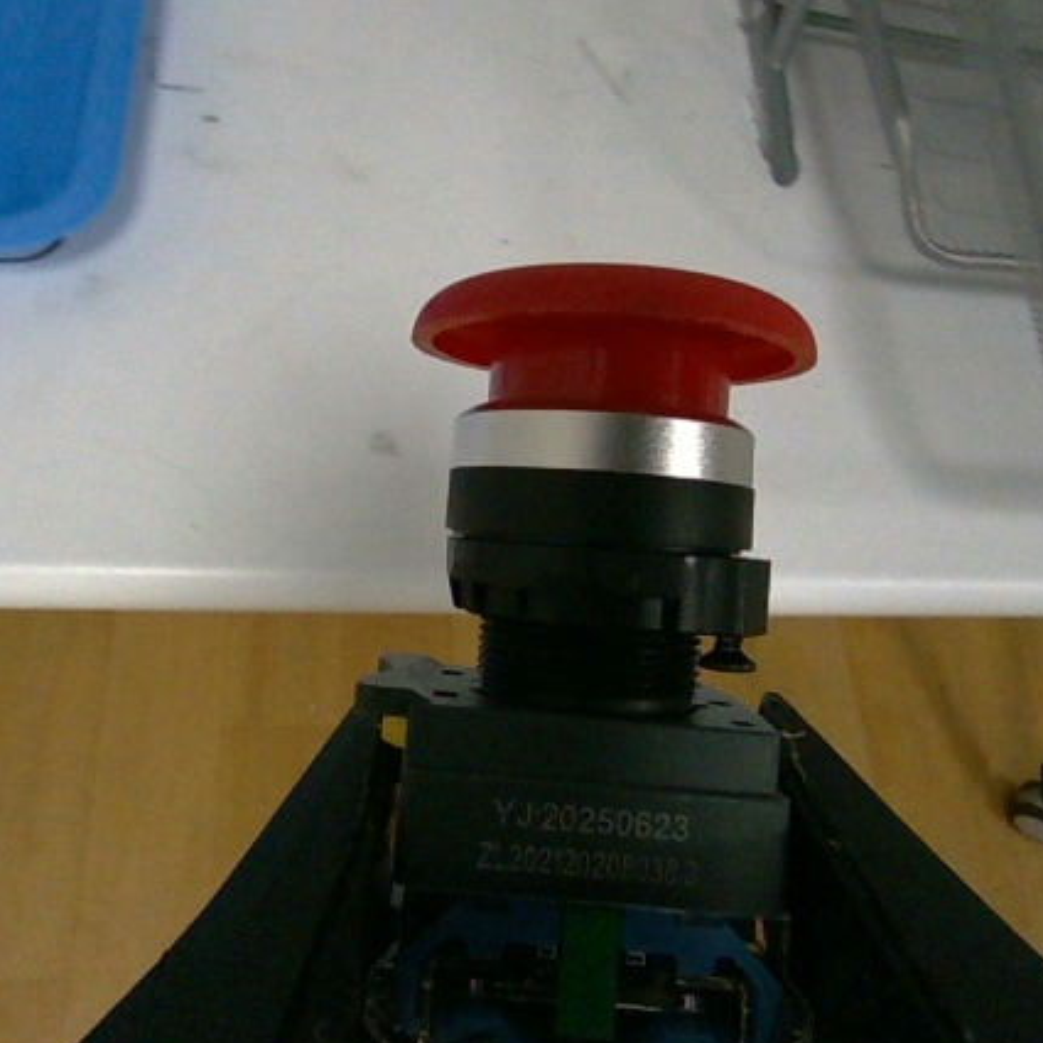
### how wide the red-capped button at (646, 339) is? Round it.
It measures about 0.01 m.

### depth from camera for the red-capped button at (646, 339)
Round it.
The red-capped button at (646, 339) sits about 0.08 m away.

